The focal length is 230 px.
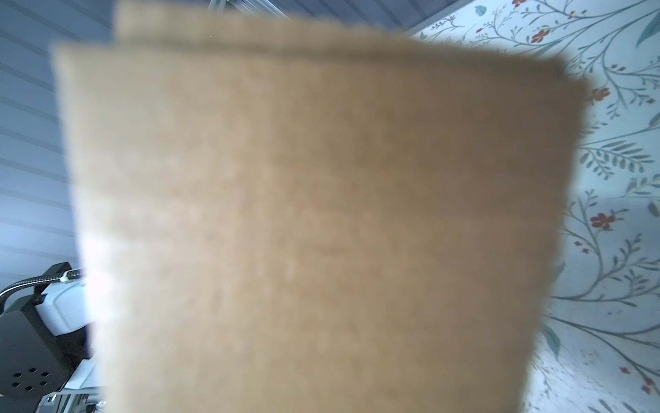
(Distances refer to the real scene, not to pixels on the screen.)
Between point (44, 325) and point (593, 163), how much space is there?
0.59 metres

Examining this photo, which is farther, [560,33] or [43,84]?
[43,84]

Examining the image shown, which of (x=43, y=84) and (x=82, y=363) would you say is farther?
(x=43, y=84)

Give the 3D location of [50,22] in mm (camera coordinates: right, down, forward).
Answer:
(-555, -347, 481)

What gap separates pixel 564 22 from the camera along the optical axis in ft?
0.84

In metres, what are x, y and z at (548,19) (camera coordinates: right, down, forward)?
(0.269, -0.198, 0.270)

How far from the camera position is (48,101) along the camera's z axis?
503 millimetres

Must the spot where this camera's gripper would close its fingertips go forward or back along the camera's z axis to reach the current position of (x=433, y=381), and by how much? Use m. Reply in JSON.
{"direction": "back", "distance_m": 0.048}

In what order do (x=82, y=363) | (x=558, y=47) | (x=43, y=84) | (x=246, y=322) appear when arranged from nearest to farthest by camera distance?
(x=246, y=322), (x=558, y=47), (x=82, y=363), (x=43, y=84)

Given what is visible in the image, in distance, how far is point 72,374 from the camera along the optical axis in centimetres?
30.0

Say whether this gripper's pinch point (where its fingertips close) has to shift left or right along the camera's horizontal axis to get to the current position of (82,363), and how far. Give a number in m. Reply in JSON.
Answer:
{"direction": "left", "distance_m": 0.310}

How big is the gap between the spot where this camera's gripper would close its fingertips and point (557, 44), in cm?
37.5

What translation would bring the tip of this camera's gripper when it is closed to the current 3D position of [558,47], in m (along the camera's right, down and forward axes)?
(0.264, -0.207, 0.159)

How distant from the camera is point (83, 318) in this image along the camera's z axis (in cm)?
28.5

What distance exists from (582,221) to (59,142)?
892 mm

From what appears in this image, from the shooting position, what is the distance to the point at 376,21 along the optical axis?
0.55 meters

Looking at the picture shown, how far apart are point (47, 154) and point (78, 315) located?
0.46m

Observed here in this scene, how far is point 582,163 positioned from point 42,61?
2.938 ft

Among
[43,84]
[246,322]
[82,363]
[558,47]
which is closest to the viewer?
[246,322]

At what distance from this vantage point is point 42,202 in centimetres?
54.3

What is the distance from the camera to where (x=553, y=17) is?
0.27 m

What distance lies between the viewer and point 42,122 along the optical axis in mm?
506

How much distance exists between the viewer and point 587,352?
176mm

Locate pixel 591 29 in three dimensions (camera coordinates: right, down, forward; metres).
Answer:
(0.277, -0.161, 0.234)

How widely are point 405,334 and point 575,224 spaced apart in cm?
26.0

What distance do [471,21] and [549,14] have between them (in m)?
0.11

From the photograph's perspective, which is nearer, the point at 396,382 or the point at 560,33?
the point at 396,382
